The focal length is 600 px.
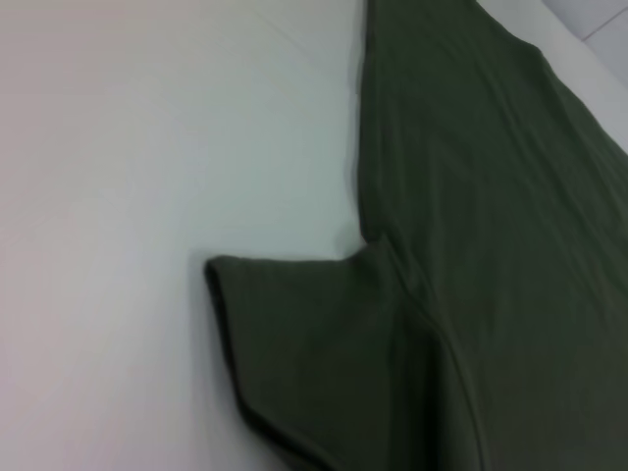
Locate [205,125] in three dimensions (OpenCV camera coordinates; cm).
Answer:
(-4.2, -4.7, 24.6)

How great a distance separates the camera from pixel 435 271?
294 millimetres

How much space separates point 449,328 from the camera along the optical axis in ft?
0.899

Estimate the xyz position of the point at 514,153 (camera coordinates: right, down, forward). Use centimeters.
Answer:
(16.2, -6.7, 47.0)

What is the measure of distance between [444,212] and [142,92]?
185 mm

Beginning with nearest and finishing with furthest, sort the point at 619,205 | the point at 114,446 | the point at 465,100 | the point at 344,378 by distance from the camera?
1. the point at 114,446
2. the point at 344,378
3. the point at 465,100
4. the point at 619,205

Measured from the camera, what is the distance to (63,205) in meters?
0.183

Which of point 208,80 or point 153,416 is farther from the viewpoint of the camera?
point 208,80

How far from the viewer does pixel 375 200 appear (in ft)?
0.994

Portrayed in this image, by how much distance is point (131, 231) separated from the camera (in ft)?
0.642

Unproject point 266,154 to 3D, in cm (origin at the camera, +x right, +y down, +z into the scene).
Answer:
(-1.8, -3.8, 26.4)

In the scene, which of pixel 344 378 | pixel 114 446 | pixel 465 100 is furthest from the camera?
pixel 465 100

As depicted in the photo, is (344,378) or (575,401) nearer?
(344,378)

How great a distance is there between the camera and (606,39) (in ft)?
2.958

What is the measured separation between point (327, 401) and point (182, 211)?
0.086 m

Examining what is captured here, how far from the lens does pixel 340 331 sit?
23.9 centimetres

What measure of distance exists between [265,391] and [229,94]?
0.444 ft

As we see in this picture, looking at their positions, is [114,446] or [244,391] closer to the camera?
[114,446]

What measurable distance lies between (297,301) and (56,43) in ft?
0.420

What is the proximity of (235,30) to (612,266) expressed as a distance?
14.43 inches

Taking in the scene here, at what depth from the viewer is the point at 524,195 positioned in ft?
1.446

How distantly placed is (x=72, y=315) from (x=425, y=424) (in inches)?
5.62

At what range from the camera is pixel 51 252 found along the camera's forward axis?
17.3 centimetres
